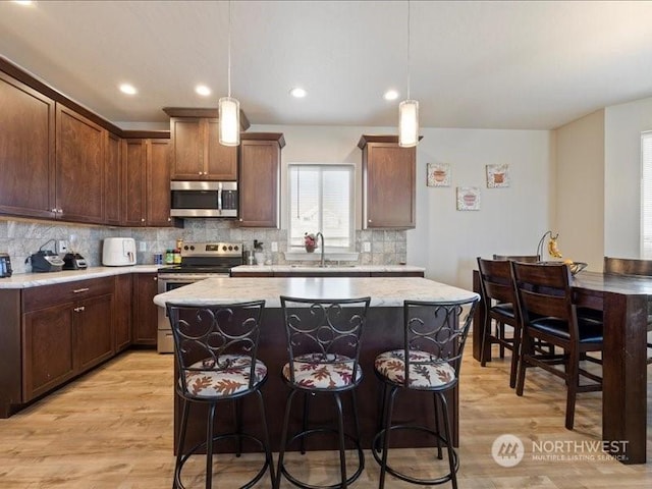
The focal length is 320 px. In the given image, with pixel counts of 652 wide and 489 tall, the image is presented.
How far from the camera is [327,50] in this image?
8.14 feet

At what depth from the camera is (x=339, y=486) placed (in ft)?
4.70

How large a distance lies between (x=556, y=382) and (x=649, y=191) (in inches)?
94.6

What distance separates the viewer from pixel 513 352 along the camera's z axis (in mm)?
2633

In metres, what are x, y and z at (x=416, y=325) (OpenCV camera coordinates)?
(0.52, 0.46, 1.82)

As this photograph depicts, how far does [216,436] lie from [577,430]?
221 cm

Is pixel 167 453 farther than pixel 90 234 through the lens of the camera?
No

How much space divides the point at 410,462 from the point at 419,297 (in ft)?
3.03

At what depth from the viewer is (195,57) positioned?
2.58 meters

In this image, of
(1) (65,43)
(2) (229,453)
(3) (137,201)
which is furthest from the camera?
(3) (137,201)

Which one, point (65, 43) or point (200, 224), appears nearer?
point (65, 43)

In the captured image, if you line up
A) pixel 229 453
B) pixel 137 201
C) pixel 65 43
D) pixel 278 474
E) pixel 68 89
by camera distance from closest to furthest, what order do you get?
pixel 278 474 → pixel 229 453 → pixel 65 43 → pixel 68 89 → pixel 137 201

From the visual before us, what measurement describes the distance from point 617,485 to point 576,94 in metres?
3.37

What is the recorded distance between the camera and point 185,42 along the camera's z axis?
2387 millimetres

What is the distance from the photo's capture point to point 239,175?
12.2ft

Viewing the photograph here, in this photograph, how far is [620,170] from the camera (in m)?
3.50

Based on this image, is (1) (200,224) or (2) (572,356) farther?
(1) (200,224)

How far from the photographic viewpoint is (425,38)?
2.32 meters

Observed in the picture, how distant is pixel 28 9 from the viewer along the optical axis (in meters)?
2.05

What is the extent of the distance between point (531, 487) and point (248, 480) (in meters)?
1.40

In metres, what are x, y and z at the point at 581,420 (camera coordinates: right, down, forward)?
(1.71, 1.18, 2.12)

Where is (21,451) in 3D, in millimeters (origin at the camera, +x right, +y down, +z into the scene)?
(-1728, 1178, 1806)

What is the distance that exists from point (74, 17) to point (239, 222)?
2147mm
